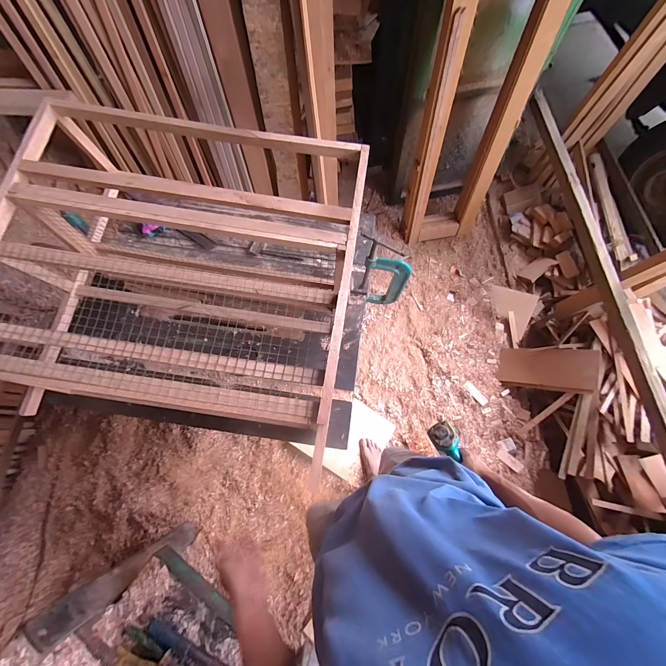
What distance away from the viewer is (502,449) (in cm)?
136.8

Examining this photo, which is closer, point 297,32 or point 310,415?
point 310,415

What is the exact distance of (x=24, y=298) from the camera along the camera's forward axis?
1561 millimetres

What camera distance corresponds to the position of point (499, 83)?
4.367ft

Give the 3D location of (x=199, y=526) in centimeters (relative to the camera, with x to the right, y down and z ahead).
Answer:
(-51.5, 74.6, 112.7)

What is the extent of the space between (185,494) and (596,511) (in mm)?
1663

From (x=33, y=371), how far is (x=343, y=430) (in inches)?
23.17

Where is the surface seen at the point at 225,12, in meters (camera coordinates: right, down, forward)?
(-0.349, -1.041, 0.948)

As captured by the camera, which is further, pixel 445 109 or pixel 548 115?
pixel 548 115

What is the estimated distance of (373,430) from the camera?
1.325 metres

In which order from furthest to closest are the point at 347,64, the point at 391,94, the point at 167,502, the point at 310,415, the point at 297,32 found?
the point at 391,94
the point at 347,64
the point at 167,502
the point at 297,32
the point at 310,415

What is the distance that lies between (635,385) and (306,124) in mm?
1672

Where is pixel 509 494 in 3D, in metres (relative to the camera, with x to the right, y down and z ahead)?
(0.301, 0.275, 0.497)

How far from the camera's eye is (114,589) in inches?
28.86

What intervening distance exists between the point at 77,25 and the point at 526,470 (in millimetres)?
2448

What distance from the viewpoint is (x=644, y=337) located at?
1142mm

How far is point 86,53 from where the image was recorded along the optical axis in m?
1.072

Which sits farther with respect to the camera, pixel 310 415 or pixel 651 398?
pixel 651 398

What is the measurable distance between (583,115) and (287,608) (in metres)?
2.460

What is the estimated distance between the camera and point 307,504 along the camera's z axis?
3.973ft

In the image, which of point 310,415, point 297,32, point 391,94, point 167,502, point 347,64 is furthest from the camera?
point 391,94

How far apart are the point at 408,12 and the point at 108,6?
1080mm

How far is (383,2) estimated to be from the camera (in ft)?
4.159
